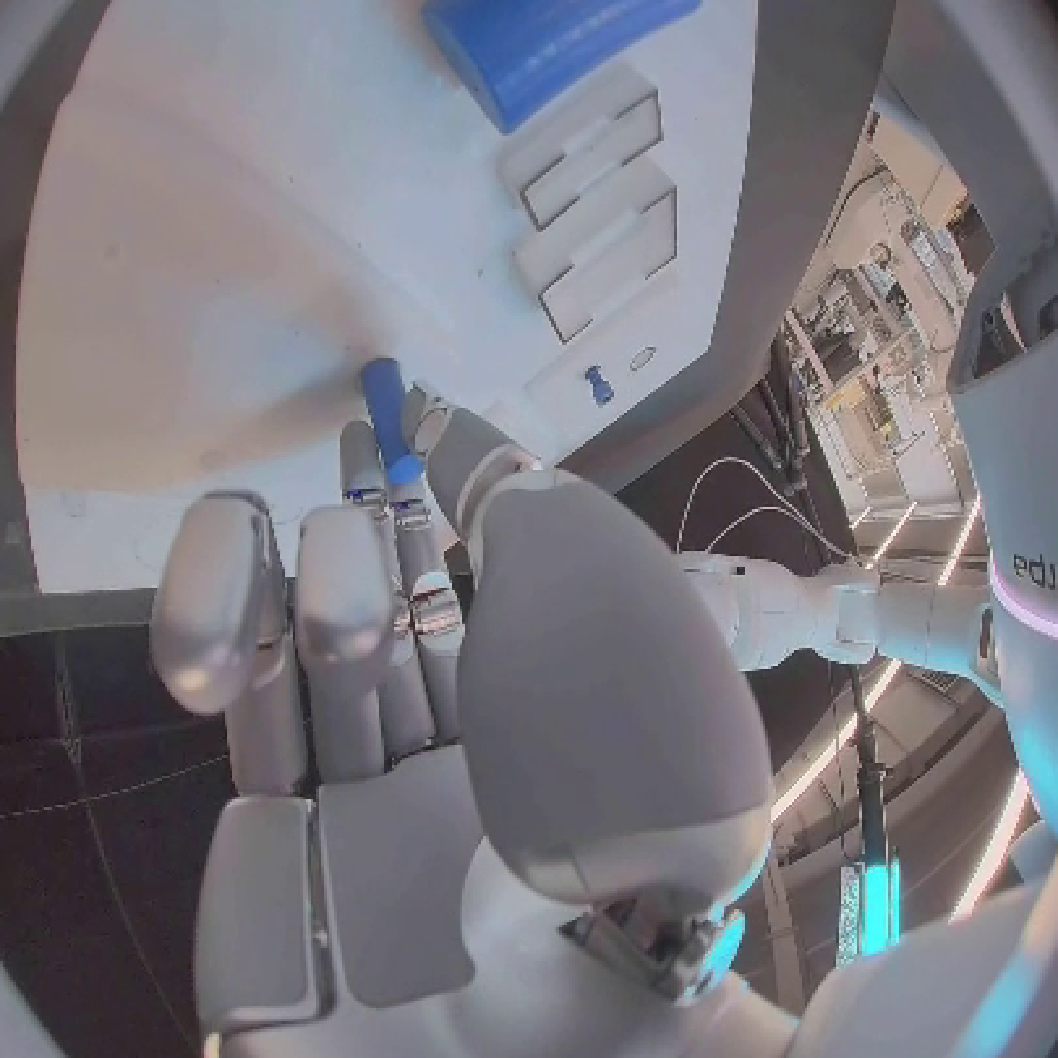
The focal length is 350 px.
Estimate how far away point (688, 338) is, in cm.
26.3
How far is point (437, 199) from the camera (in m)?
0.095
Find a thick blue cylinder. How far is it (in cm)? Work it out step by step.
Pixel: (382, 382)
Edge pixels: (376, 359), (405, 481)
Span in the image = sqrt((405 - 376)^2 + (481 - 359)^2) = 125 px
Real span: about 4.4 cm
Depth = focal length * real span / span in the image = 350 * 4.4 / 125 = 12.3 cm
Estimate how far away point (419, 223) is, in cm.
9.9
